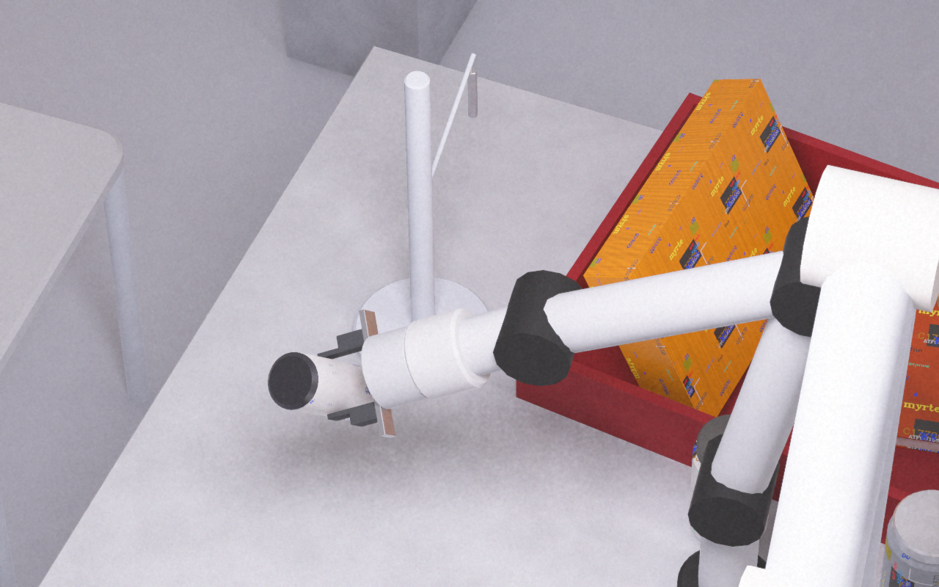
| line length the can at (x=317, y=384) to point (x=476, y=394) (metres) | 0.37 |
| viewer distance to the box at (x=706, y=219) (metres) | 3.38 |
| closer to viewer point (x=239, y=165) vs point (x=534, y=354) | point (x=534, y=354) |
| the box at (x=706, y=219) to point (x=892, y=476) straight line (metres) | 0.31 |
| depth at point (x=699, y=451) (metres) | 3.25 |
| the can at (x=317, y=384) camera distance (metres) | 3.12 |
